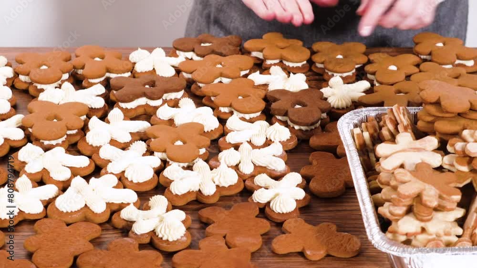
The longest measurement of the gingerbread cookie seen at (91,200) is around 7.4cm.
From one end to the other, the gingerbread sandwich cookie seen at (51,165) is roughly 7.1cm.
